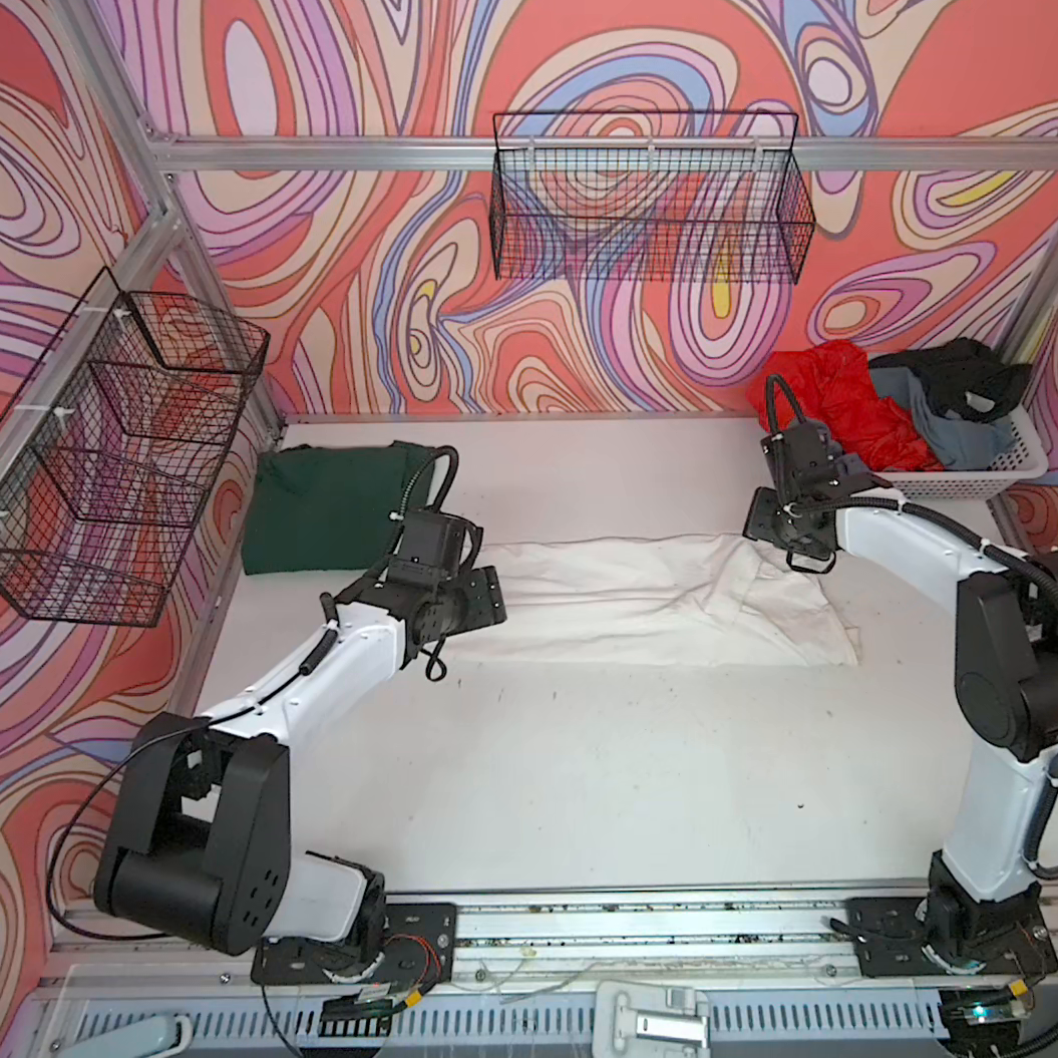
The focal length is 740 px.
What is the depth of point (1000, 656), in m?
0.519
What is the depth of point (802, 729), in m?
0.920
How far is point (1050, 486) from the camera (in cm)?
108.9
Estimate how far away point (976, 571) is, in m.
0.555
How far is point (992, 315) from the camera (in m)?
1.151
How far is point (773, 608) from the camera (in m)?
0.993
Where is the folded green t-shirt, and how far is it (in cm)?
(299, 516), 108.7 cm
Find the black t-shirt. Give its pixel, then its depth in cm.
(967, 381), 113.5 cm
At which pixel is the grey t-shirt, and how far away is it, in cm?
(956, 442), 107.6 cm
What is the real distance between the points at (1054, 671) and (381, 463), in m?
0.919
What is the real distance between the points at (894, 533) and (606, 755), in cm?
44.2
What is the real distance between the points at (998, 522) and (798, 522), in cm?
56.6
